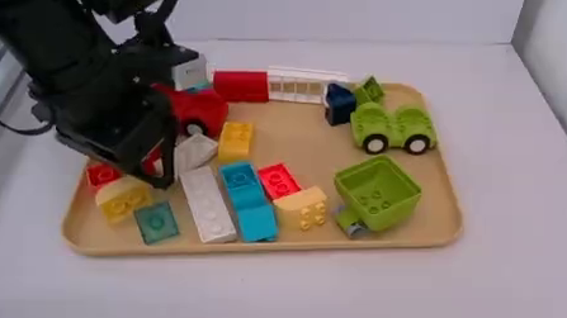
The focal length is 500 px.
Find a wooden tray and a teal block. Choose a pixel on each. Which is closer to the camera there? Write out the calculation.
Wooden tray: pixel (445, 184), depth ≈ 54.2 cm
Teal block: pixel (156, 223), depth ≈ 46.3 cm
Compare the depths: 46.3 < 54.2
Answer: teal block
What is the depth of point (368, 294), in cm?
44.3
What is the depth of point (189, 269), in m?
0.446
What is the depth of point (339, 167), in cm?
54.8
